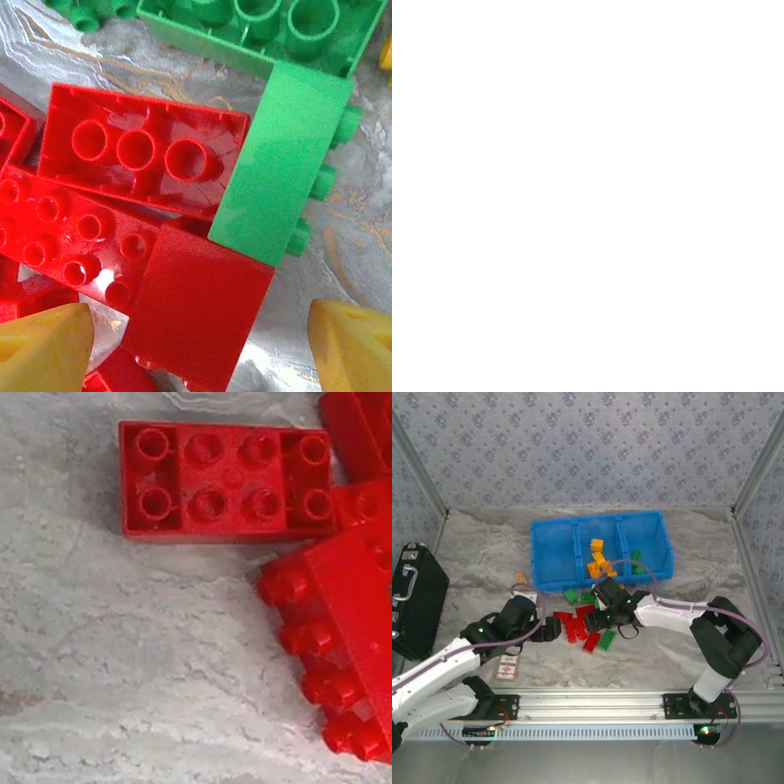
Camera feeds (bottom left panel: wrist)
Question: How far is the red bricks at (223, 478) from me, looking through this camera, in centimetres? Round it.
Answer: Depth: 19 centimetres.

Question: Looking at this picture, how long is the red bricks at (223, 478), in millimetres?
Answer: Maybe 63 millimetres.

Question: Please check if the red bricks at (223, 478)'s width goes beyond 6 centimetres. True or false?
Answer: False

